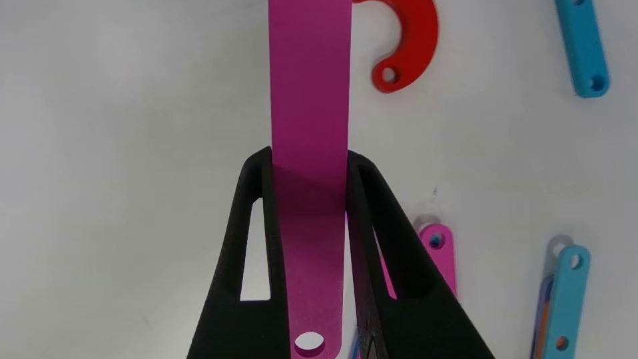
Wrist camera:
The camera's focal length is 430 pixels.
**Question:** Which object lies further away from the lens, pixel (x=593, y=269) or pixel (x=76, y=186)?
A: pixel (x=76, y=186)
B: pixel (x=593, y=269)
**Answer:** B: pixel (x=593, y=269)

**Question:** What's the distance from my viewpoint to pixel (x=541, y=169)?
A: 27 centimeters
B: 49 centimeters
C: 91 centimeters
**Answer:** A: 27 centimeters

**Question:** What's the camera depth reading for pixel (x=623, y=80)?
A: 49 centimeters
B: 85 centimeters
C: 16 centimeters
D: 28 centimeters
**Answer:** D: 28 centimeters

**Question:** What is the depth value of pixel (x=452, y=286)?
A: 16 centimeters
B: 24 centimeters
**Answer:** B: 24 centimeters

